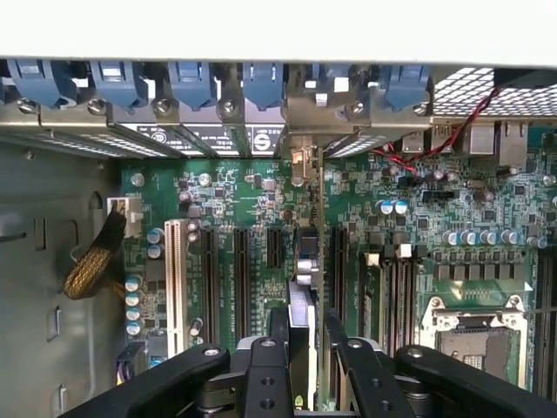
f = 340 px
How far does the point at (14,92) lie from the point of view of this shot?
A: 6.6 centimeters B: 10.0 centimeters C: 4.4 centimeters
B
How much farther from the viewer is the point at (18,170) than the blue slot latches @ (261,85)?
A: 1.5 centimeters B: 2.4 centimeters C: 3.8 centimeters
C
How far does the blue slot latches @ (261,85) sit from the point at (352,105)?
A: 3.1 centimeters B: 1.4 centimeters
A
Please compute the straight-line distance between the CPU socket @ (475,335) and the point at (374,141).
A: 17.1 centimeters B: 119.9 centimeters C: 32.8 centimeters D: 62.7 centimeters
A
